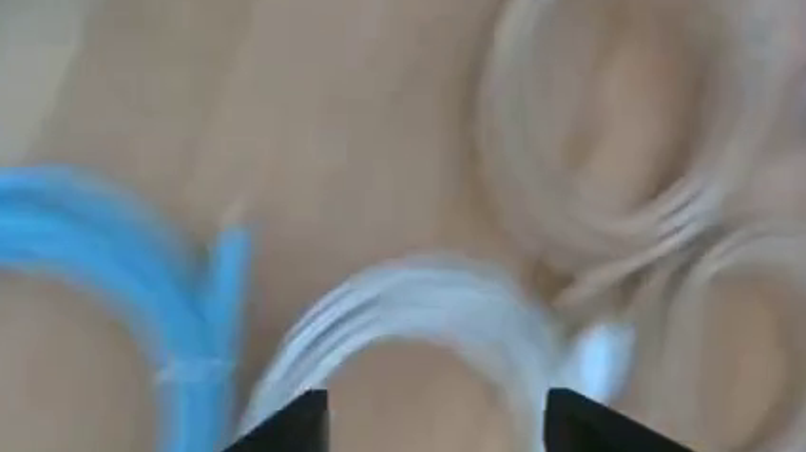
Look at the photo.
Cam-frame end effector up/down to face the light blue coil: up
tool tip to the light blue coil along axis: 9 cm
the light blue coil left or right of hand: left
